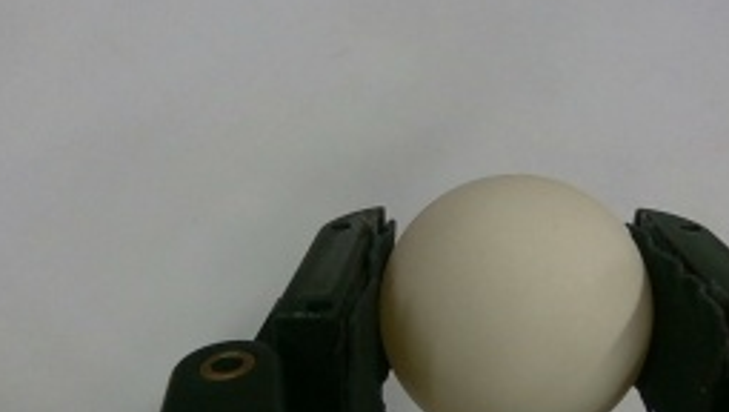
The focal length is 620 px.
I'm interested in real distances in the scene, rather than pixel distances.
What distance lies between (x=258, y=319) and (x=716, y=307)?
17.6 cm

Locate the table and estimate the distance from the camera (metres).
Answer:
(704, 38), 0.255 metres

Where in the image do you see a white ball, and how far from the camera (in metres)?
(513, 310), 0.070 metres

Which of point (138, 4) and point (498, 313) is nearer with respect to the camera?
point (498, 313)

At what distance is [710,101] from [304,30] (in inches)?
6.80

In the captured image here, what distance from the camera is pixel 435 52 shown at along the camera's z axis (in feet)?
0.862

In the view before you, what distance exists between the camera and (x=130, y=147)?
256 mm

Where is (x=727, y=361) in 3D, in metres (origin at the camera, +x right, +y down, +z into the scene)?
(0.039, 0.017, 0.062)

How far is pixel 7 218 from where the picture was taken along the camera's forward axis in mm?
247

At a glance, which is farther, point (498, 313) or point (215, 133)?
point (215, 133)

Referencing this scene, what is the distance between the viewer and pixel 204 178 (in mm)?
246

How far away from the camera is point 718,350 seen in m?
0.062

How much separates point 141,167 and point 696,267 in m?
0.220

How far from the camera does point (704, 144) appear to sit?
9.18 inches

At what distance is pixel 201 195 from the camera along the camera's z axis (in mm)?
243

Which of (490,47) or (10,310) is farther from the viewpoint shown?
(490,47)

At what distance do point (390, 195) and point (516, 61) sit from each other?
8.1cm

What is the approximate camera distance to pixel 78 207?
0.246 meters

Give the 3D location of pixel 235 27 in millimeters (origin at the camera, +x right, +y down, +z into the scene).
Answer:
(-53, -75, 277)
